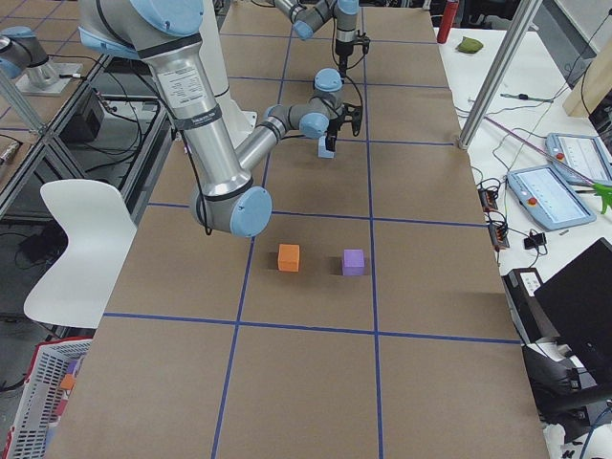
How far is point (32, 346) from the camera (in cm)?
167.0
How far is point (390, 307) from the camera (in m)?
1.046
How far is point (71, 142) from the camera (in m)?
2.459
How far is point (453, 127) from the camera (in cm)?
150.7
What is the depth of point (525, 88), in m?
1.856
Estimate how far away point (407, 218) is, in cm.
123.4
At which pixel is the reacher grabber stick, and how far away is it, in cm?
(604, 188), 134.7 cm
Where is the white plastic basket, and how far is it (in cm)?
(34, 419), 149.0 cm
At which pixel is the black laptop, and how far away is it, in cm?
(578, 299), 86.2 cm
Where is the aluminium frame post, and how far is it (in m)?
(523, 22), 1.020 m
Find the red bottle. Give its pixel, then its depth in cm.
(448, 20), 198.7 cm
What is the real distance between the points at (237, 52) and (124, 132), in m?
1.200
